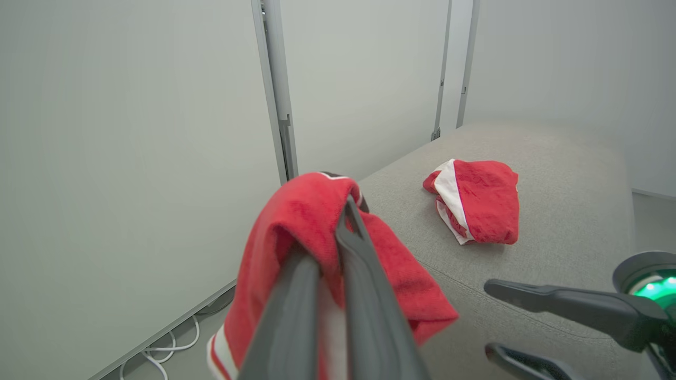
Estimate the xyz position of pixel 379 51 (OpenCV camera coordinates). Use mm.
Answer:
(157, -489, 965)

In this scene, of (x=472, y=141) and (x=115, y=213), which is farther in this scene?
(x=472, y=141)

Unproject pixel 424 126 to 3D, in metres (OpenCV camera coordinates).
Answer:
(0.489, -0.309, 1.446)

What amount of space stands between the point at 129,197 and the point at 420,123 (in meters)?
1.291

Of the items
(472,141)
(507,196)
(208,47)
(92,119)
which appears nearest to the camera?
(507,196)

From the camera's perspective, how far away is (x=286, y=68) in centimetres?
69.5

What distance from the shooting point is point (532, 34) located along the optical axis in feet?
3.693

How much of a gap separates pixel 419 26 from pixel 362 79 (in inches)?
17.37

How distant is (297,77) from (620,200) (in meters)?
0.812

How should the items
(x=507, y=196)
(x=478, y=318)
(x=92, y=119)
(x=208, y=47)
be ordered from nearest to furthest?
(x=478, y=318)
(x=507, y=196)
(x=92, y=119)
(x=208, y=47)

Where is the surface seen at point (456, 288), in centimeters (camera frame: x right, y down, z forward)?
(17.5, 15.9, 37.9)

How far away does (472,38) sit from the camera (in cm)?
129.9

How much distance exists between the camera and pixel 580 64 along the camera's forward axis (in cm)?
104.7

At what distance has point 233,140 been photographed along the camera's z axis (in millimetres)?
639

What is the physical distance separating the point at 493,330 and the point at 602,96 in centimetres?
127.5

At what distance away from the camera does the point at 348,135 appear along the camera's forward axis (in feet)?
3.175

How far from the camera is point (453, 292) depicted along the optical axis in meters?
0.378

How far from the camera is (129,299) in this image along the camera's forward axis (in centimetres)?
54.6

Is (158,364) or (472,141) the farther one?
(472,141)

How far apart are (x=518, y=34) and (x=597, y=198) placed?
101.7cm

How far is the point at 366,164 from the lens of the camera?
1117 mm

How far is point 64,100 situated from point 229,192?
1.166 ft

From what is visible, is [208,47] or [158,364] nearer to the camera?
[208,47]
